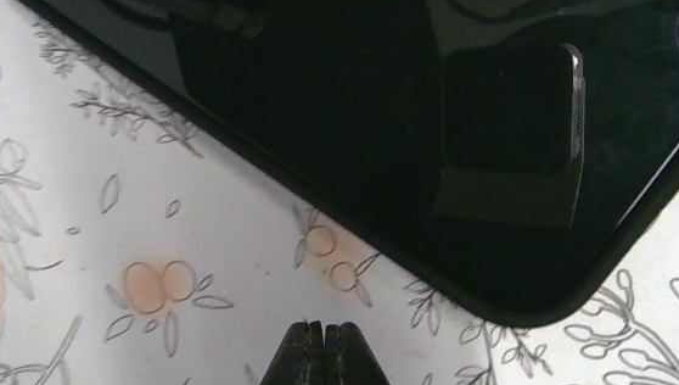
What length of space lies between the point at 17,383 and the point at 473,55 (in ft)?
0.466

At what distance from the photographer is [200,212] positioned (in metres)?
0.120

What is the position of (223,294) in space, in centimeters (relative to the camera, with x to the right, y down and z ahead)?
(-2.7, 2.3, 12.1)

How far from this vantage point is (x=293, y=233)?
11.5 centimetres

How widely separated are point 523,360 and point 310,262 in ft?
0.153

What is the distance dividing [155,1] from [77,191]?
5.2cm

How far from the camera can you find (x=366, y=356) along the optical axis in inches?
3.03

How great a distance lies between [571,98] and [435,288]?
41mm

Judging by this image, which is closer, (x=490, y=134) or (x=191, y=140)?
(x=490, y=134)

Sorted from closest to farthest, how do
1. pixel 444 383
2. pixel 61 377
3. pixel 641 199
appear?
1. pixel 641 199
2. pixel 444 383
3. pixel 61 377

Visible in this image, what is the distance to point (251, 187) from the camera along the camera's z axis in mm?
116

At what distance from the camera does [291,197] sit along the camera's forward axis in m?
0.114

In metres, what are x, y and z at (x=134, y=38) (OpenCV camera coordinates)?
(-0.044, -0.033, 0.109)

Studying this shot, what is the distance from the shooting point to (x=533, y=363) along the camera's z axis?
0.350 ft

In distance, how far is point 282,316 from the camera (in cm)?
11.8

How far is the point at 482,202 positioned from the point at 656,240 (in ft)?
0.109

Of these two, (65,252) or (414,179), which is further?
(65,252)

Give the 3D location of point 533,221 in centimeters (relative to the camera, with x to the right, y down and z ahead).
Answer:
(3.4, 0.5, 9.4)

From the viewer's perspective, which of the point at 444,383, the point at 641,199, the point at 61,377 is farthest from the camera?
the point at 61,377

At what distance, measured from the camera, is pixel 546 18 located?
0.088m

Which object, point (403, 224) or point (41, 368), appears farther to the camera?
point (41, 368)

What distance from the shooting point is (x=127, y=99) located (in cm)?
12.1

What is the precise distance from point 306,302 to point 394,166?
3.8 cm
